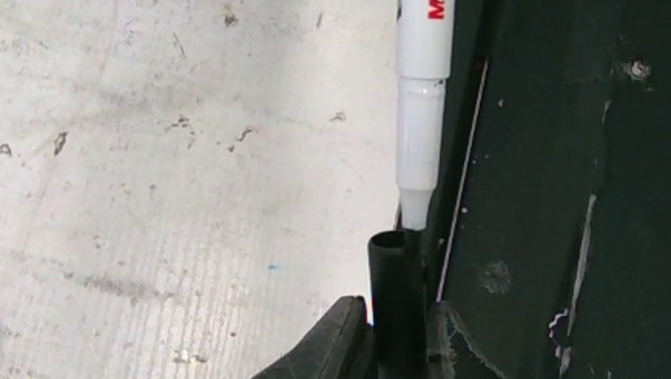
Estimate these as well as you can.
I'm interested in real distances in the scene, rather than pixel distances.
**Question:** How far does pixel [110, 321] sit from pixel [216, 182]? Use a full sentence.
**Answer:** Going straight from pixel [216, 182] to pixel [110, 321] covers 7.7 centimeters.

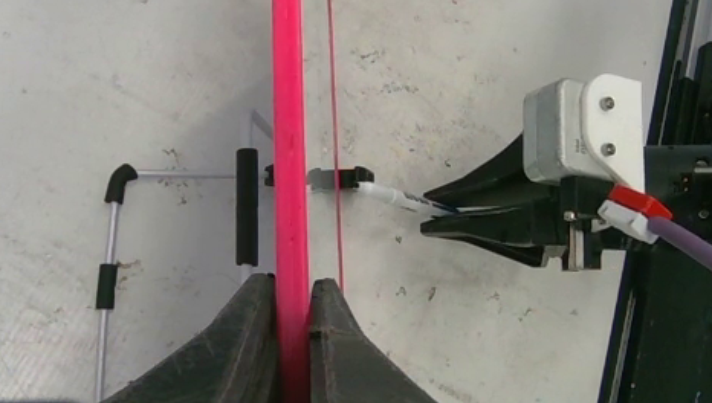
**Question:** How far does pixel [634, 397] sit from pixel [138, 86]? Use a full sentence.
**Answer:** Going straight from pixel [138, 86] to pixel [634, 397] covers 43.3 centimeters.

